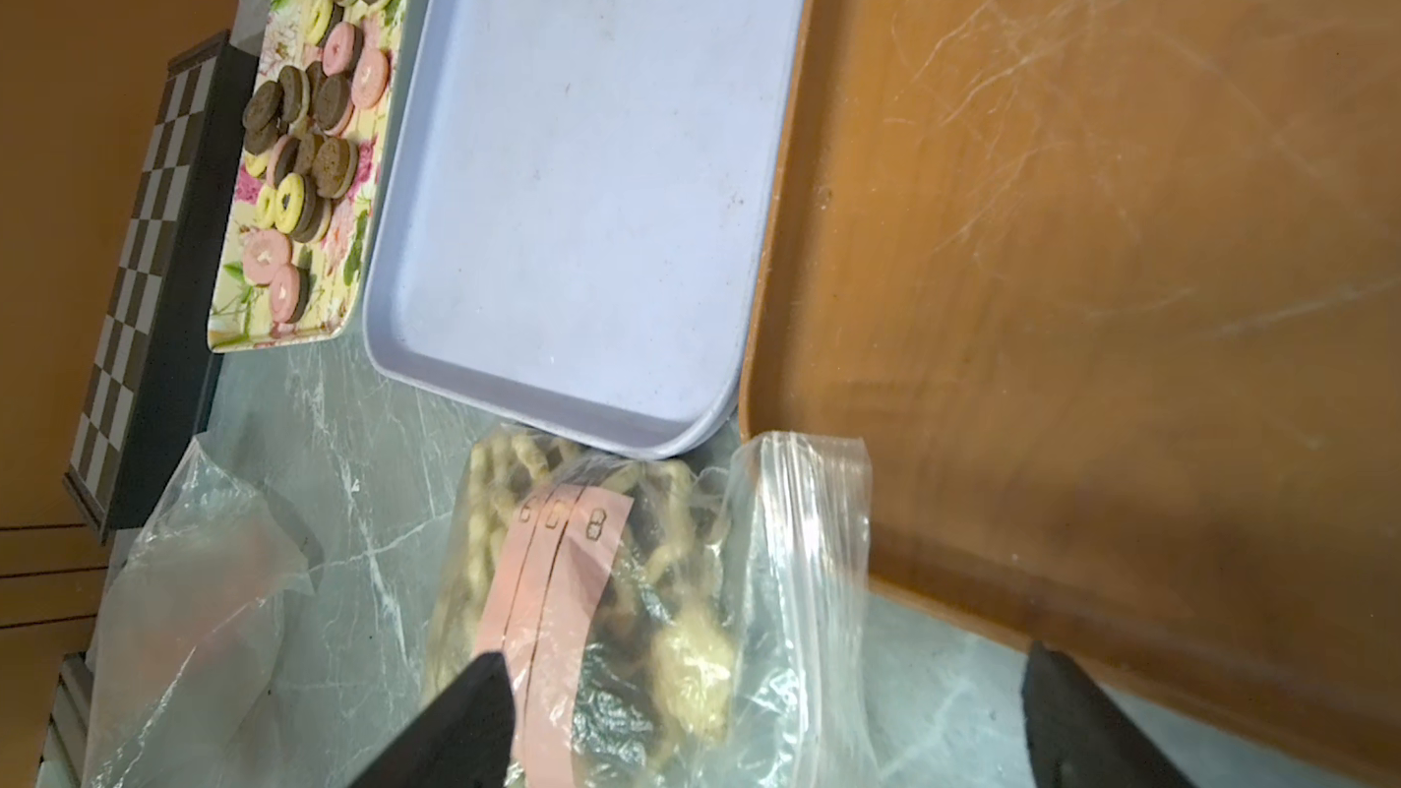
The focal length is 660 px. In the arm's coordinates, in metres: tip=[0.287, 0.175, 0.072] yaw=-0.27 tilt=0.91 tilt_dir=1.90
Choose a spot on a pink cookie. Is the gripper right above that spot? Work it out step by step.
Pink cookie: at (373, 69)
Going straight down, the gripper lands at: (939, 624)
Gap right in the image ≈ -0.302 m
Gap up in the image ≈ 0.232 m
Image right, in the arm's axes = (cos(yaw), sin(yaw)) = (cos(-0.27), sin(-0.27)) = (0.964, -0.267)
Image up, in the arm's axes = (-sin(yaw), cos(yaw)) = (0.267, 0.964)
Move = gap right × image right + gap up × image up = -0.302 × (0.964, -0.267) + 0.232 × (0.267, 0.964) = (-0.229, 0.304) m
New position = tip + move = (0.287, 0.175) + (-0.229, 0.304) = (0.058, 0.479) m
Distance to move = √((-0.229)² + 0.304²) = 0.381 m
Lined up (within 0.02 m)? 0.381 ≥ 0.02, so no
